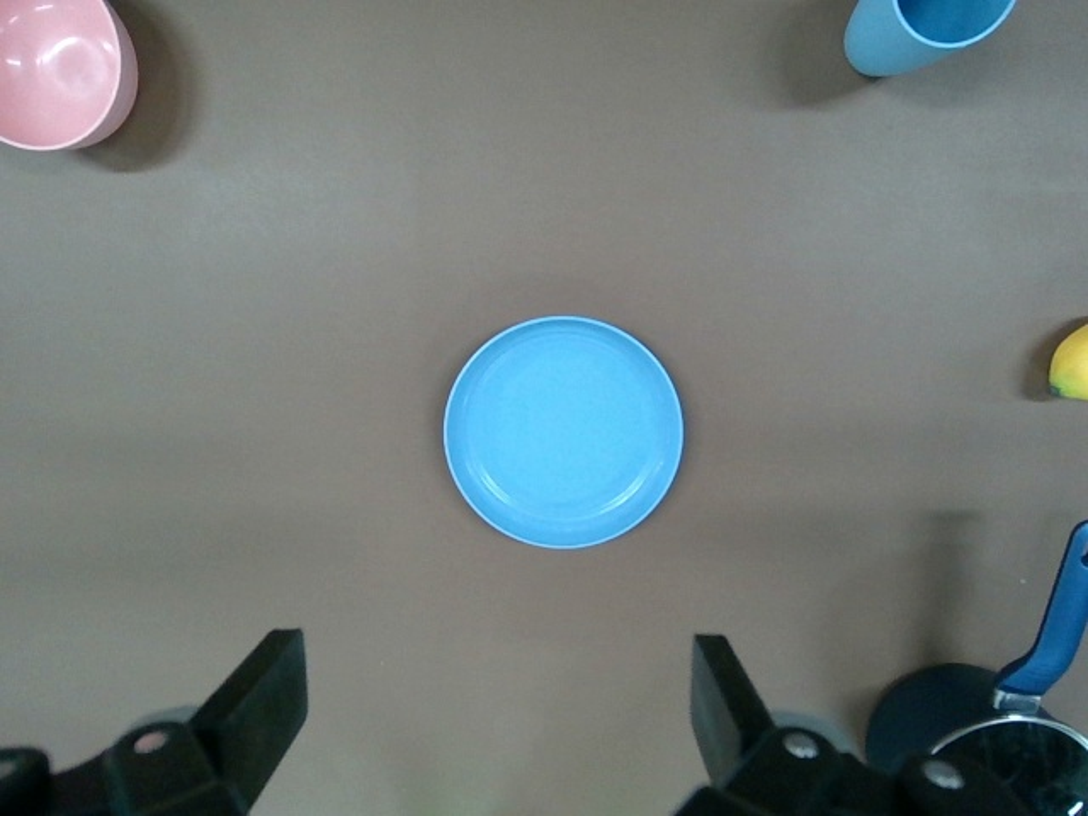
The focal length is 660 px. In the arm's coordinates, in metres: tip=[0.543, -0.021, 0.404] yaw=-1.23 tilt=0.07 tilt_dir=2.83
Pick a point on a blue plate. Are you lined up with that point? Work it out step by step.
Blue plate: at (565, 420)
Where the gripper would land: (550, 400)
Gap right in the image ≈ 0.013 m
Gap up in the image ≈ -0.017 m
Image right, in the arm's axes = (cos(yaw), sin(yaw)) = (cos(-1.23), sin(-1.23)) = (0.334, -0.942)
Image up, in the arm's axes = (-sin(yaw), cos(yaw)) = (0.942, 0.334)
Move = gap right × image right + gap up × image up = 0.013 × (0.334, -0.942) + (-0.017) × (0.942, 0.334) = (-0.012, -0.018) m
Goal = tip + move = (0.543, -0.021) + (-0.012, -0.018) = (0.531, -0.039) m
Distance to move = √((-0.012)² + (-0.018)²) = 0.022 m
Lined up (within 0.02 m)? 0.022 ≥ 0.02, so no
